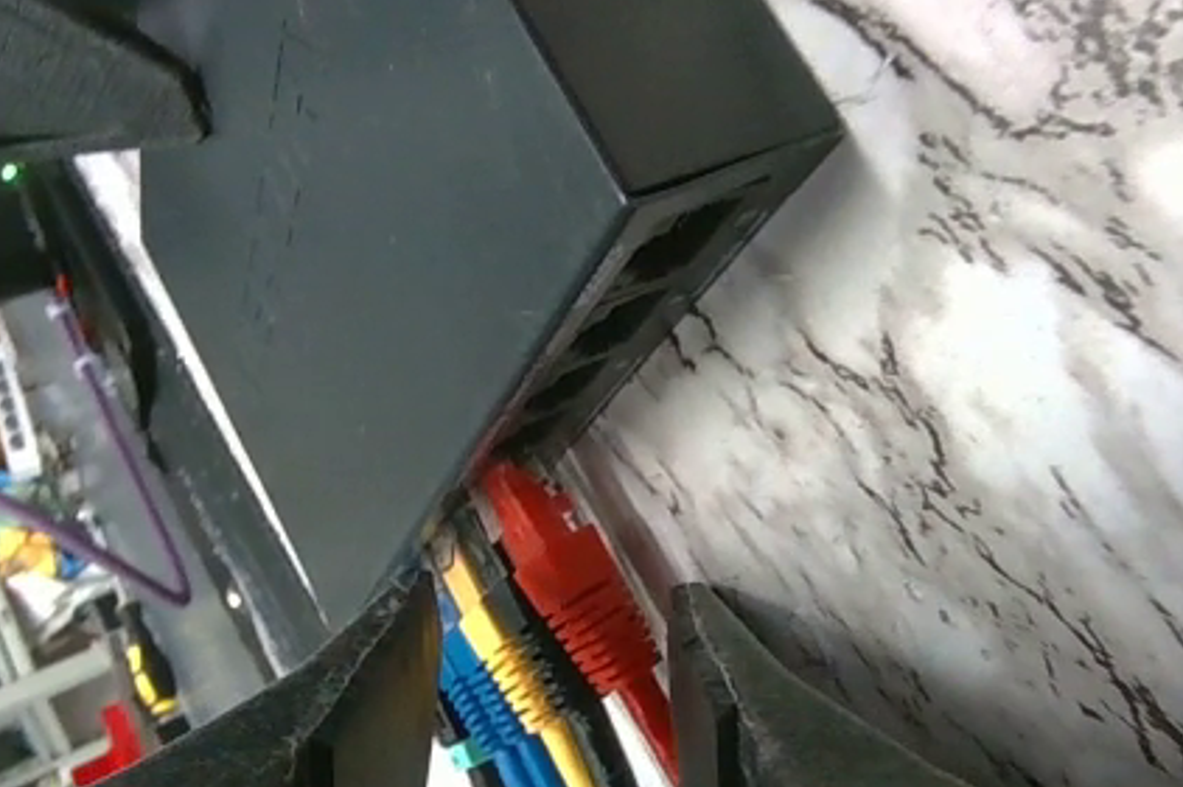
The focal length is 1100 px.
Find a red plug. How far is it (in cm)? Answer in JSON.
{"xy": [567, 567], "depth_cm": 14.2}
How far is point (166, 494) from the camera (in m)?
0.497
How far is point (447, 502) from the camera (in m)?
0.151
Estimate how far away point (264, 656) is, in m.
0.430
